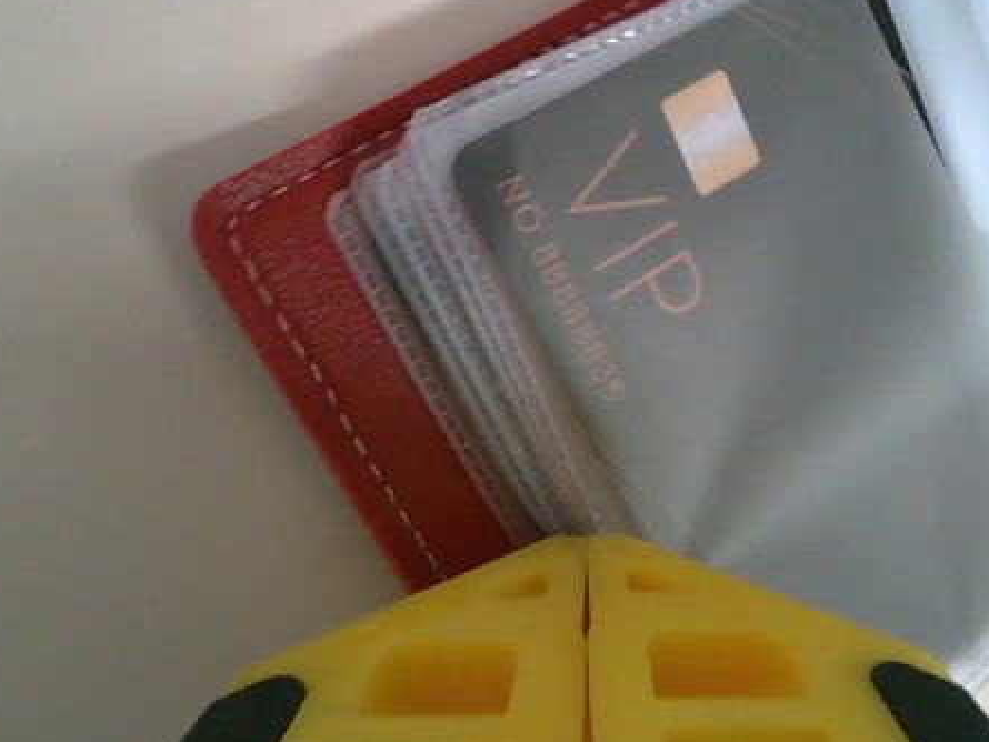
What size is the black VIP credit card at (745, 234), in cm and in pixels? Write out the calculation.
Actual size: about 4.2 cm
Endpoints: (650, 52), (832, 398)
Size in pixels = sqrt((832 - 650)^2 + (398 - 52)^2) = 391 px
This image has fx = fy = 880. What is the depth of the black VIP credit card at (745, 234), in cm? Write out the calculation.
Distance = focal length * actual size / size in pixels = 880 * 4.2 / 391 = 9.5 cm
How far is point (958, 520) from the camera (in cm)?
10.3
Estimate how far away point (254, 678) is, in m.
0.063
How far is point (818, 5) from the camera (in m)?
0.096
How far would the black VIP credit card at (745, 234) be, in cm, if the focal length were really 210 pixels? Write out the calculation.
Distance = focal length * actual size / size in pixels = 210 * 4.2 / 391 = 2.3 cm
